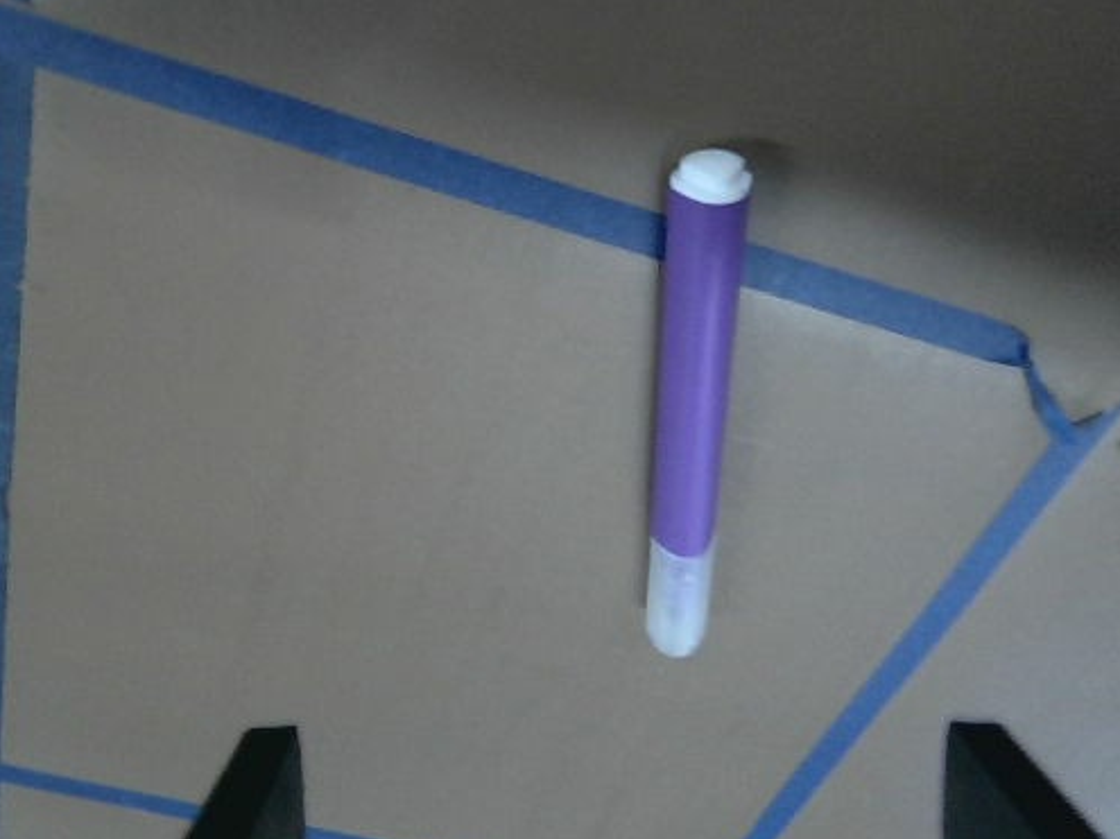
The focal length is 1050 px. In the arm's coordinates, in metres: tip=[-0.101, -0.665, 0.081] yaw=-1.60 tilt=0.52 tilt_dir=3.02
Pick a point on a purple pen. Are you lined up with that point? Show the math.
Purple pen: pixel (709, 191)
Where the gripper would land: (620, 387)
Gap right in the image ≈ 0.014 m
Gap up in the image ≈ 0.052 m
Image right, in the arm's axes = (cos(yaw), sin(yaw)) = (cos(-1.60), sin(-1.60)) = (-0.029, -1.000)
Image up, in the arm's axes = (-sin(yaw), cos(yaw)) = (1.000, -0.029)
Move = gap right · image right + gap up · image up = 0.014 · (-0.029, -1.000) + 0.052 · (1.000, -0.029) = (0.052, -0.016) m
Target = tip + move = (-0.101, -0.665) + (0.052, -0.016) = (-0.049, -0.681) m
Distance to move = √(0.052² + (-0.016)²) = 0.054 m
Lined up (within 0.02 m)? 0.054 ≥ 0.02, so no
